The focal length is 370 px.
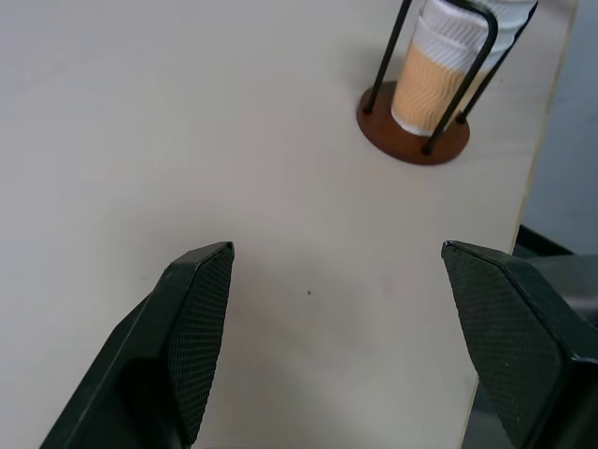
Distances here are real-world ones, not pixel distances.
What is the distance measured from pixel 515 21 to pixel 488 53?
0.089ft

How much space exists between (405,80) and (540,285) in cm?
26.3

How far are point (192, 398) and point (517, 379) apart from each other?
0.062m

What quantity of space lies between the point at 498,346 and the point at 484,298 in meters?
0.011

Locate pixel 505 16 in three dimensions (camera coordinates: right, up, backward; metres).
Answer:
(0.129, 0.131, -0.227)

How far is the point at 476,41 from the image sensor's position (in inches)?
9.40

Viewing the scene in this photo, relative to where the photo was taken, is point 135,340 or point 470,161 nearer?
point 135,340

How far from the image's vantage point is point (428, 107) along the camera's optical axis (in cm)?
29.2

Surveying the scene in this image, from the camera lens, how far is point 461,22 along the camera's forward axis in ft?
0.768

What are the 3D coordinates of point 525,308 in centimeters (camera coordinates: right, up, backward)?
(4.2, -1.5, -6.7)

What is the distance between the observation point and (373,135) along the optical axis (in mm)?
313

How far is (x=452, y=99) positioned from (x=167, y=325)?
0.272 m

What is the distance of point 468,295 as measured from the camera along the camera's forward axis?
9.0cm

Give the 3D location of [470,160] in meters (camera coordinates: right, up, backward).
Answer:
(0.154, 0.059, -0.330)

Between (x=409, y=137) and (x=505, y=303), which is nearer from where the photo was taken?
(x=505, y=303)

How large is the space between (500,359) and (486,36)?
9.14 inches

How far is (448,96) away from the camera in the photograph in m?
0.280

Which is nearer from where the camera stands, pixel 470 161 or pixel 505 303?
pixel 505 303

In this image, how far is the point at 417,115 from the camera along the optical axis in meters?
0.304

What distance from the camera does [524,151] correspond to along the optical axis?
1.126 ft

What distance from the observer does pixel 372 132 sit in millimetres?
314
